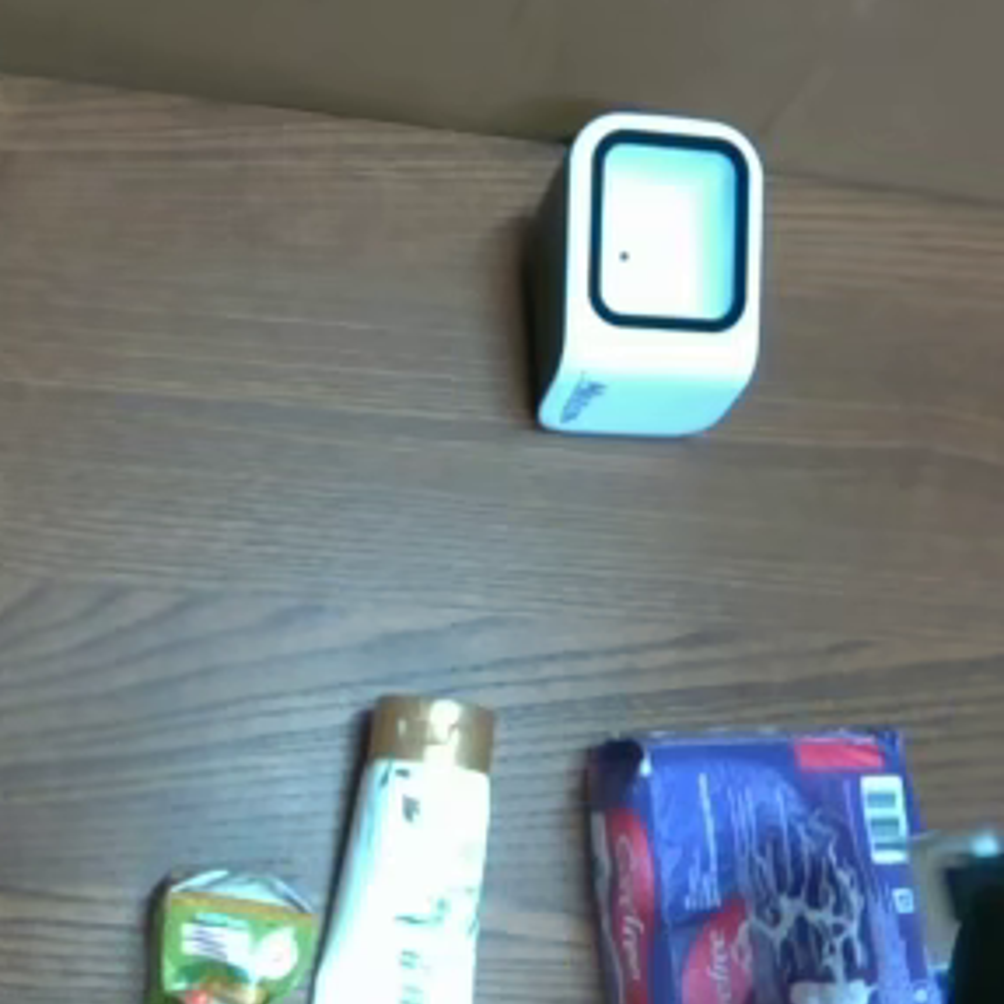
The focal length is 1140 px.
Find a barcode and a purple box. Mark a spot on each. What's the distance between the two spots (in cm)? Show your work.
Barcode: pixel (879, 785), depth ≈ 43.7 cm
Purple box: pixel (746, 820), depth ≈ 43.0 cm
Offset in the image plane ≈ 5.5 cm
Depth offset = 43.7 - 43.0 = 0.7 cm
Total distance = √(offset in the image plane² + depth offset²) = √(5.5² + 0.7²) = 5.5 cm
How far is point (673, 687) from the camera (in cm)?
50.9
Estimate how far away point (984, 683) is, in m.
0.535
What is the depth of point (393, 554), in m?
0.506
